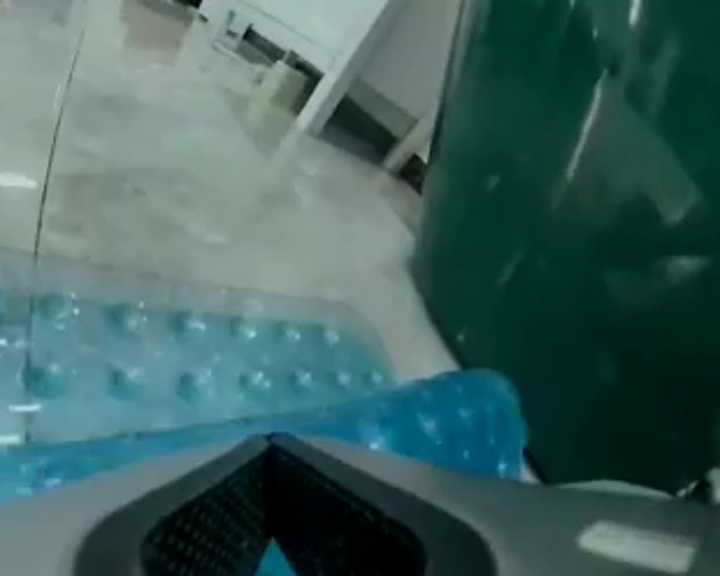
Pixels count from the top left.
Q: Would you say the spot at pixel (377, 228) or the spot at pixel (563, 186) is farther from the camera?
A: the spot at pixel (377, 228)
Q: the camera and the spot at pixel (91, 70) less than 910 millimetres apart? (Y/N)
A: Y
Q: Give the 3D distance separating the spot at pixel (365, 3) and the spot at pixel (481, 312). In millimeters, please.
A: 781 millimetres
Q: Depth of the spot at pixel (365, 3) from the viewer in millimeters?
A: 722 millimetres
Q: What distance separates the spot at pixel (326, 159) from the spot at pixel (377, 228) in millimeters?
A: 255 millimetres
